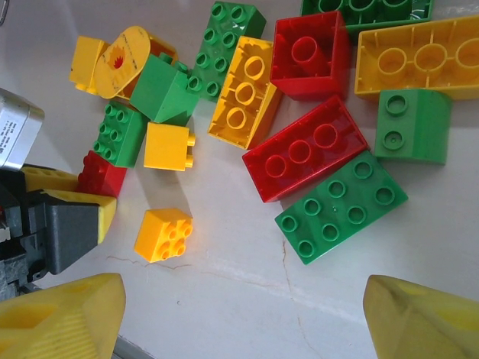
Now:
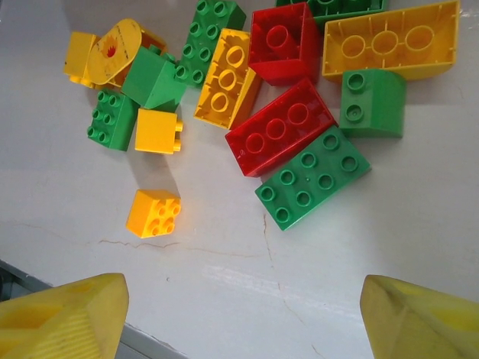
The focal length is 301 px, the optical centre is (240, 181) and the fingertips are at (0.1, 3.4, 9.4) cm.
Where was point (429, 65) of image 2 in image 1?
out of view
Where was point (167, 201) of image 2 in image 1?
[178, 222]
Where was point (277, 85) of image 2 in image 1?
[301, 100]
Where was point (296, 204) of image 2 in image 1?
[321, 237]
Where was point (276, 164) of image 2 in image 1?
[299, 189]
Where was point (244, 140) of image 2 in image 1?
[264, 163]
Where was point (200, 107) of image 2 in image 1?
[215, 123]
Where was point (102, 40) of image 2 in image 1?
[108, 50]
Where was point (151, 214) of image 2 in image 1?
[161, 237]
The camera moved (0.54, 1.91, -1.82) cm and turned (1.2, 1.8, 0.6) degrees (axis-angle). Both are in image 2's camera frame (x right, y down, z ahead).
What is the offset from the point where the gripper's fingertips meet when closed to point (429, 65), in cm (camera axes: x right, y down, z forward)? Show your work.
Same point in image 1: out of view, so can't triangulate
Depth by eye ≈ 14.7 cm
Right of the camera ≈ 9.4 cm
Down from the camera ≈ -5.8 cm
Offset = (right, down, depth) - fingertips = (9.4, -5.8, 14.7) - (0.1, 3.4, 9.4) = (9.3, -9.2, 5.3) cm
Between the fingers? no
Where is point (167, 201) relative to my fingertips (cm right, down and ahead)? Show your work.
Same point in image 1: (178, 222)
Lens distortion: small
With the camera's turn undone = (178, 222) rotated by (-1.2, -1.8, -0.6) degrees = (168, 229)
Disparity in y = 229 - 201 = 28 px
Pixels from centre = 229 - 181 = 48 px
Depth = (focal length · move down - pixels from centre · move ahead) / disparity = (301 · 1.91 - 48 · (-1.82)) / 28 = (574.91 - (-87.36)) / 28 = 662.27 / 28 = 23.7 cm
Right of the camera = (x - centre x) · depth / focal length = (167 - 240) · 23.7 / 301 = -5.7 cm
Down from the camera = (y - centre y) · depth / focal length = (201 - 181) · 23.7 / 301 = 1.6 cm
Offset = (right, down, depth) - fingertips = (-5.7, 1.6, 23.7) - (0.1, 3.4, 9.4) = (-5.8, -1.8, 14.3) cm
Between the fingers? no
